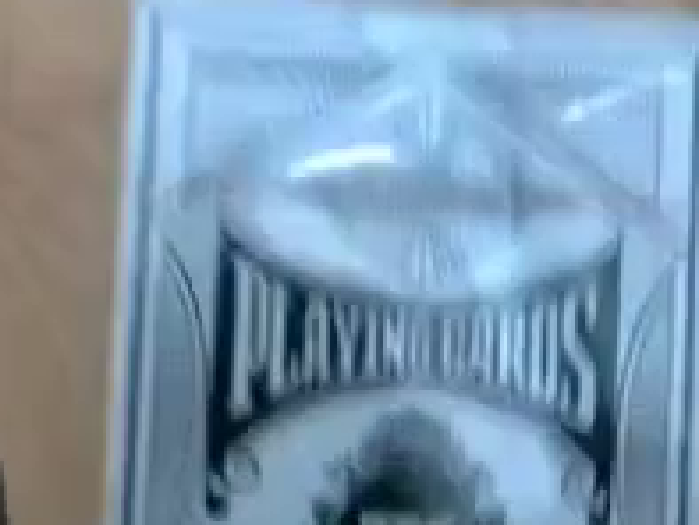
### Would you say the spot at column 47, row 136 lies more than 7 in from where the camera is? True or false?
False.

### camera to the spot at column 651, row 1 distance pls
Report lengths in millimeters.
147 mm.

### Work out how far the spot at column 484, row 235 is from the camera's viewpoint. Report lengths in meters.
0.142 m.

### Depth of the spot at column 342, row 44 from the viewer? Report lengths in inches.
5.6 in.

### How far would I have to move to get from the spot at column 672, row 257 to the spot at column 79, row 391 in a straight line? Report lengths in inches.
2.9 in.

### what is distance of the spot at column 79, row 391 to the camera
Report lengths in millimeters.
136 mm.

